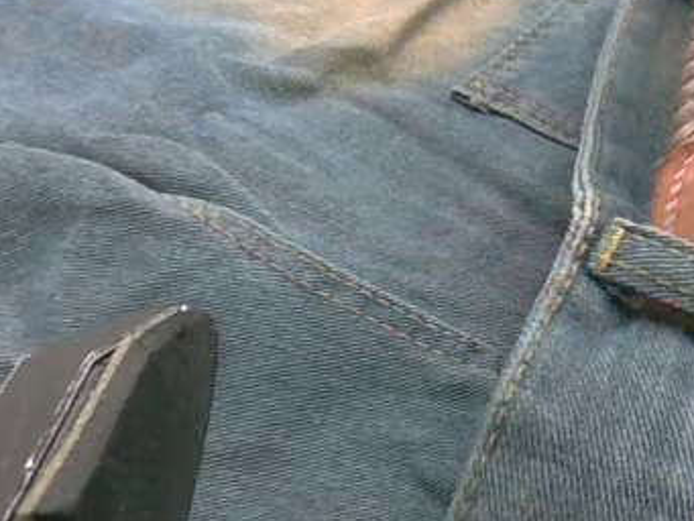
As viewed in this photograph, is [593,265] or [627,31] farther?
[627,31]

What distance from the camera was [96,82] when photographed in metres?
0.244

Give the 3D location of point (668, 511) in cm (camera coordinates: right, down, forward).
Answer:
(5.8, 4.5, 13.7)

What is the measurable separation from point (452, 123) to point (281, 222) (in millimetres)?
64

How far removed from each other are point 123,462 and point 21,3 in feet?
0.786

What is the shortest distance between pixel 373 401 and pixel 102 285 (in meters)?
0.069

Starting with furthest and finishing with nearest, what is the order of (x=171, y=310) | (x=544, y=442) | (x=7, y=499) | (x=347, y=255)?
(x=347, y=255) > (x=544, y=442) > (x=171, y=310) > (x=7, y=499)

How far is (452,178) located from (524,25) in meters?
0.076

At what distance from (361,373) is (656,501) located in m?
0.070

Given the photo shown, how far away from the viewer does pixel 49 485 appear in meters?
0.062

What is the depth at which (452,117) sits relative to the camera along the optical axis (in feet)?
0.793

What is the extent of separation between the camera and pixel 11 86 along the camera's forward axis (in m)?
0.245

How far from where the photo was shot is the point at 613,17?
0.267 m

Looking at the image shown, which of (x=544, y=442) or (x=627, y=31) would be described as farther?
(x=627, y=31)

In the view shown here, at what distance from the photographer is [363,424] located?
17.3 cm

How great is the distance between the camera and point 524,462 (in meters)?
0.150

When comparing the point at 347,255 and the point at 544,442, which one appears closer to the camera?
the point at 544,442

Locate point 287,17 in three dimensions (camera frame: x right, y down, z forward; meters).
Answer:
(-0.019, -0.078, 0.270)

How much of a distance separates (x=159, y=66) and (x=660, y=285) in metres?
0.159

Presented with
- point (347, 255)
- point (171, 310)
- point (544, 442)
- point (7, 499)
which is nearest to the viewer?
point (7, 499)

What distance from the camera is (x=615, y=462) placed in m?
0.144

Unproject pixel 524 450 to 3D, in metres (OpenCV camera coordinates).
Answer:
(0.034, 0.037, 0.151)

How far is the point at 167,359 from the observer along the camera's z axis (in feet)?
0.267
